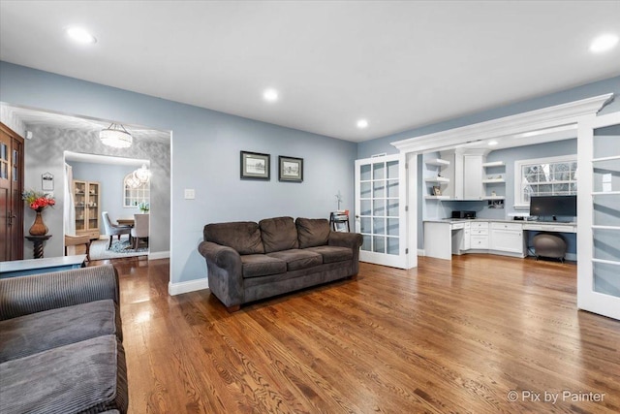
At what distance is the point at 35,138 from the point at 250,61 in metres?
4.34

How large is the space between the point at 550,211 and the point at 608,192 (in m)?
3.21

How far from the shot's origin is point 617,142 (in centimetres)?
259

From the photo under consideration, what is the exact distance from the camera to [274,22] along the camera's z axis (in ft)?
6.15

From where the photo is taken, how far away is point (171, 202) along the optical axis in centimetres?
330

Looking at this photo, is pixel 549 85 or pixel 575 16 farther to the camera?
pixel 549 85

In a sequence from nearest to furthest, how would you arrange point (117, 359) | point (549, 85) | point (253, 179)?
point (117, 359), point (549, 85), point (253, 179)

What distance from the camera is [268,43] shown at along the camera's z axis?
6.91 ft

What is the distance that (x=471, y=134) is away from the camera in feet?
12.0

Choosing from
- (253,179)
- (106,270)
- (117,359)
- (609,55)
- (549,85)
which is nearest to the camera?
(117,359)

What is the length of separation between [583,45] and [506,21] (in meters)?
0.88

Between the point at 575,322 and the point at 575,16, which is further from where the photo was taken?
the point at 575,322

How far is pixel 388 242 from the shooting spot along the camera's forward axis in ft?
15.7

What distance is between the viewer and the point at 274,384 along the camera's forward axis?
5.35 ft

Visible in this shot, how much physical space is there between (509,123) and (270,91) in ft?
9.80

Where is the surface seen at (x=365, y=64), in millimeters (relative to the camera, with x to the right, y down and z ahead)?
(519, -1327, 2434)

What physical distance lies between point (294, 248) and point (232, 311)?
1327 millimetres

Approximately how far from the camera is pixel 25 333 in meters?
1.25

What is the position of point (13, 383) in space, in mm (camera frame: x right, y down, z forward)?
(-1008, 598, 887)

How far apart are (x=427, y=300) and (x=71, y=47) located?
13.8 feet

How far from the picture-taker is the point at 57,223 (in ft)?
14.4

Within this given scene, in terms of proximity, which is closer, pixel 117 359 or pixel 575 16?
pixel 117 359

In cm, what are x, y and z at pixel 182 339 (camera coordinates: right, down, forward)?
(-106, 110, 217)
